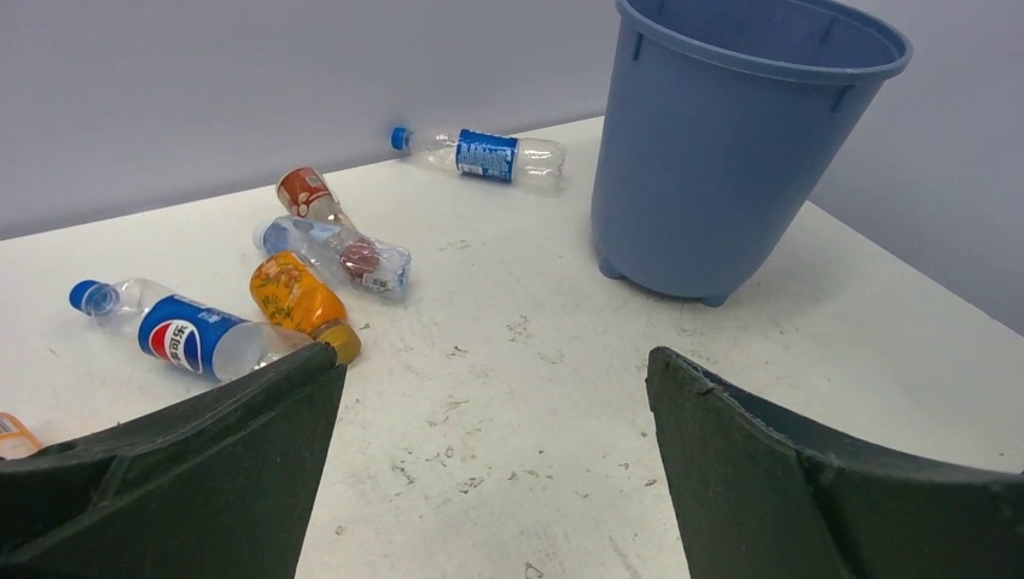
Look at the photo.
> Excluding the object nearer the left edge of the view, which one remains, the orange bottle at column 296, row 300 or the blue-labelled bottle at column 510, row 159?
The blue-labelled bottle.
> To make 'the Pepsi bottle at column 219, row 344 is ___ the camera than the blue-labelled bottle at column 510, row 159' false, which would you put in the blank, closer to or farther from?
Farther from.
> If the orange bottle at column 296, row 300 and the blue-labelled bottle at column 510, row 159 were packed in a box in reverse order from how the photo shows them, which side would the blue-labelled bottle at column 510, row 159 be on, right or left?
Left.
